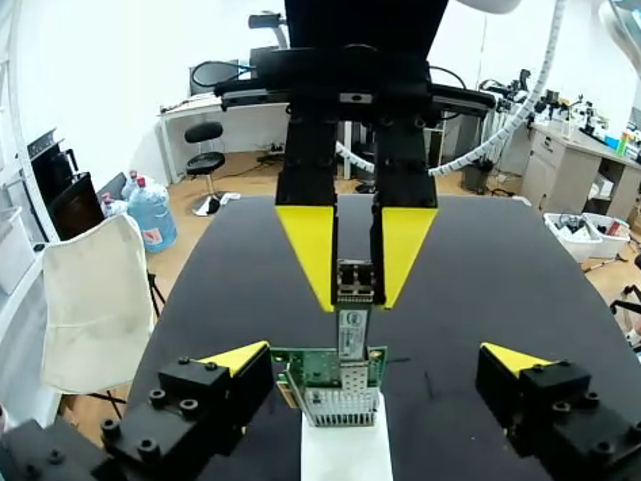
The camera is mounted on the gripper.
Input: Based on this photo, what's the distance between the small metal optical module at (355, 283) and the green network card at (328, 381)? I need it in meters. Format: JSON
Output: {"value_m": 0.080}
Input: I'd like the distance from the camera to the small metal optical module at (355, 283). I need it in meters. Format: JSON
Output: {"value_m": 0.124}
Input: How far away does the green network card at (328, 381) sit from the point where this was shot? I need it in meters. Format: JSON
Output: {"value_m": 0.163}
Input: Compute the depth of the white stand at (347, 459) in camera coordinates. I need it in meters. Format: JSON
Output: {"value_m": 0.196}
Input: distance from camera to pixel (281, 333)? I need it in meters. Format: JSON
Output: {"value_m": 0.328}
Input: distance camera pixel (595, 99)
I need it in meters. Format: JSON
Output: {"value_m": 1.607}
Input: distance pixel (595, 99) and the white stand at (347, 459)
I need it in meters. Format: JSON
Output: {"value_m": 3.507}
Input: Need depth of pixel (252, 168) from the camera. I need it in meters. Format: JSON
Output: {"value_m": 2.714}
